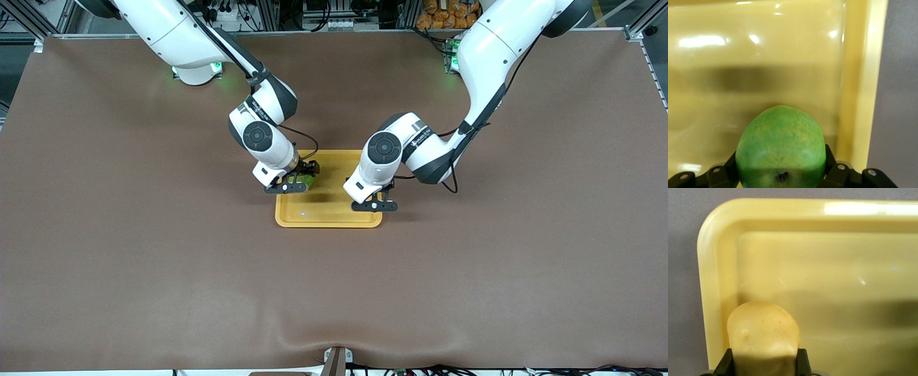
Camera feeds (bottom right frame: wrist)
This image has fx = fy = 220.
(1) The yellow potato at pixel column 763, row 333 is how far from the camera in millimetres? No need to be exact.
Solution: 123 millimeters
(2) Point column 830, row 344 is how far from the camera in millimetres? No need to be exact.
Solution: 219 millimeters
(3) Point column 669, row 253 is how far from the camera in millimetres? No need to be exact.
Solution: 186 millimeters
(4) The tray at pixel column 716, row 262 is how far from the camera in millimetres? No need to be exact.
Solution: 170 millimeters
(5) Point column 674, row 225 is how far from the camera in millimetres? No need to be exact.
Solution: 181 millimeters
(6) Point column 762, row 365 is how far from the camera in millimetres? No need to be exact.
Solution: 122 millimeters
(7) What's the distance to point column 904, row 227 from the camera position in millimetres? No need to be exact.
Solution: 193 millimeters
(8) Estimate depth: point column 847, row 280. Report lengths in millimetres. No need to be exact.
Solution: 206 millimeters
